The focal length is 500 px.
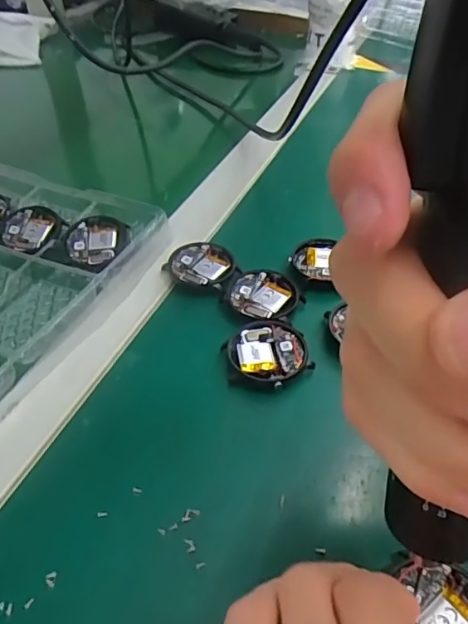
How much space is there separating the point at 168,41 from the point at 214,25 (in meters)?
0.093

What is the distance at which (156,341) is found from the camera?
29.8 centimetres

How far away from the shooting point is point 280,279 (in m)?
0.326

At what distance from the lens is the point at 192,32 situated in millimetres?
727

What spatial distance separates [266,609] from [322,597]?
0.018m

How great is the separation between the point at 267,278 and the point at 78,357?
0.129m

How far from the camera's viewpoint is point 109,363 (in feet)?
0.938

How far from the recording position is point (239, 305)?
31.0cm

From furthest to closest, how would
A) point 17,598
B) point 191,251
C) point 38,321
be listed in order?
1. point 191,251
2. point 38,321
3. point 17,598

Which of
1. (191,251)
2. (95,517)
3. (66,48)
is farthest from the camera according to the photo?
(66,48)

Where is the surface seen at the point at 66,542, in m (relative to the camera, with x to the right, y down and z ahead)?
(-0.072, 0.100, 0.215)

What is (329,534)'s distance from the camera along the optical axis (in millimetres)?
217

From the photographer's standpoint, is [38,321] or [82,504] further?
[38,321]

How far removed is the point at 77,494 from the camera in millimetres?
230

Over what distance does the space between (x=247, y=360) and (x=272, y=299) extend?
5.4 cm

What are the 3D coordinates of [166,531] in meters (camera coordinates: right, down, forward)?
(-0.030, 0.097, 0.219)

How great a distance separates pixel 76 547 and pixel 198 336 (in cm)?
13.1

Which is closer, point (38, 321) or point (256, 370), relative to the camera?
point (256, 370)

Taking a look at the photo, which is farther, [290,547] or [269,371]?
[269,371]

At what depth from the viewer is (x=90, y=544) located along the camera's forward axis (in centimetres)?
21.6

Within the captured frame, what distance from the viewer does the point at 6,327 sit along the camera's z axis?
0.308 meters

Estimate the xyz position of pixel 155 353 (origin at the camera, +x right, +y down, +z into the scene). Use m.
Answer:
(-0.046, 0.024, 0.291)

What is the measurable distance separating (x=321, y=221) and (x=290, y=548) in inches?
25.05
